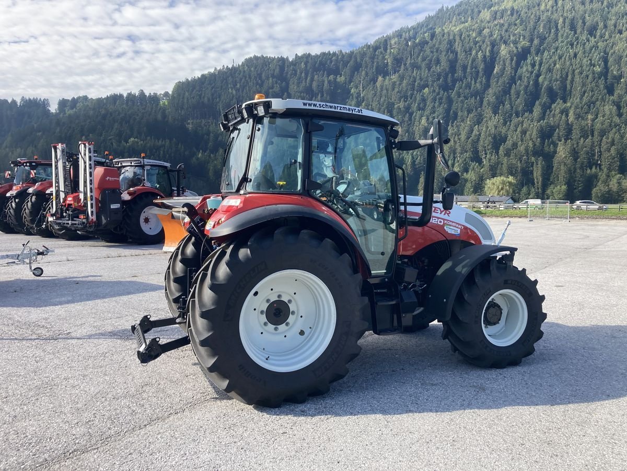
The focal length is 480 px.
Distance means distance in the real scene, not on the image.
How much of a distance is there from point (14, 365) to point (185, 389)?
5.48 feet

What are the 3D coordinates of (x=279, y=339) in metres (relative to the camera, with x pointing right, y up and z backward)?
(-0.25, -0.79, -3.61)

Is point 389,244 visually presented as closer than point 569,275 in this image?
Yes

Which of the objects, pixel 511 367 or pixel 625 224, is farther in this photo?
pixel 625 224

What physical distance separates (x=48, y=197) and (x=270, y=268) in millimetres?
15279

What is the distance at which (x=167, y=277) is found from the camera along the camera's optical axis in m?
4.88

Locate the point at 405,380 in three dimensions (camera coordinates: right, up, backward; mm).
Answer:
(746, -1169, -3865)

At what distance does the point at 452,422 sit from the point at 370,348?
1663 millimetres

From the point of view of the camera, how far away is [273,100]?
12.3ft

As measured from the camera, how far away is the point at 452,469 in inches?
101

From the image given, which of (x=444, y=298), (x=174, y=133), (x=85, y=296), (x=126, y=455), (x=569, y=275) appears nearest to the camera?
(x=126, y=455)

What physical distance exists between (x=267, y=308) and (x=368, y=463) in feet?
4.36

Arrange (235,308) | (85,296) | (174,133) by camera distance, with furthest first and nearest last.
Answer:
(174,133) → (85,296) → (235,308)

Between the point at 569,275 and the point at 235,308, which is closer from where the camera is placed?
the point at 235,308

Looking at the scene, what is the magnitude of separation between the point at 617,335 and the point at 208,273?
4.51 metres

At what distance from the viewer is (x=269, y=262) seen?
3.31 m

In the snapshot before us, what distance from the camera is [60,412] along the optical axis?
10.5 ft

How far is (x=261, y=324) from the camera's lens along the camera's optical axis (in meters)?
3.55

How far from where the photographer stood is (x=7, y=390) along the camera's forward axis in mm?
3559

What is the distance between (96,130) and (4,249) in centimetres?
6765

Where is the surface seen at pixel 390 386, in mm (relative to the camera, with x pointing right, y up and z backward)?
(600, -1173, -3719)

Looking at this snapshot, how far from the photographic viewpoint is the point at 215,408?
3289 mm

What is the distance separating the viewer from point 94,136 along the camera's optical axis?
2837 inches
